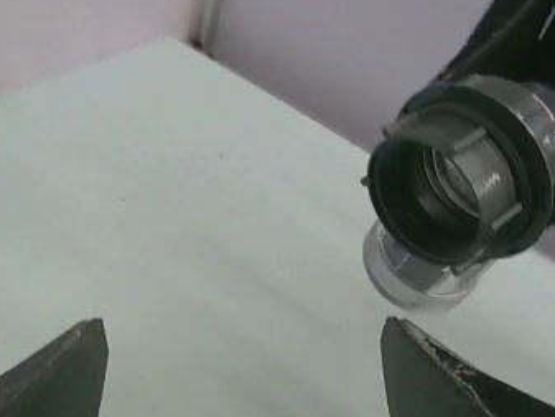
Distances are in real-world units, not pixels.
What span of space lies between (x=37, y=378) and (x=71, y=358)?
14 mm

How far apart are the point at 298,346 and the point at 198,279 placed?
114mm

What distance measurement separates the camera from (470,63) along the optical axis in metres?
0.271

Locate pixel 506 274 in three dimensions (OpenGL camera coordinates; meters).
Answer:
(0.262, -0.076, -0.744)

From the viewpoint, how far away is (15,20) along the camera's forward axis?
2.283 feet

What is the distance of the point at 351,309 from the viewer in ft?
2.071

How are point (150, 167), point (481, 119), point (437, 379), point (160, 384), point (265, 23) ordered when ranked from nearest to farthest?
point (437, 379)
point (481, 119)
point (160, 384)
point (150, 167)
point (265, 23)

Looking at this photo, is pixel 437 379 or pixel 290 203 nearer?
pixel 437 379

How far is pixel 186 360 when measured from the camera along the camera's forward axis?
1.739 feet

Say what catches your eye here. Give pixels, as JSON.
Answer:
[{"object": "clear tube", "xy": [415, 271]}, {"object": "black nut", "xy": [460, 175]}]

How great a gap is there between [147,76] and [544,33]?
63.6 centimetres

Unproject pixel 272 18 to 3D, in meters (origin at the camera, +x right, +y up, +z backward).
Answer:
(-0.008, 0.269, -0.934)

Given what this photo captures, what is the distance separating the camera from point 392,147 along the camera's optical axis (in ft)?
0.764

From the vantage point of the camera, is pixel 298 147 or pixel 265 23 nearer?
pixel 298 147

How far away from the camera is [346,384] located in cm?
55.7

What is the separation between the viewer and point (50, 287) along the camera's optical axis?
0.549 metres

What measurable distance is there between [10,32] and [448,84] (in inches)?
23.74

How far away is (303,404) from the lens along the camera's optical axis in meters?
0.529
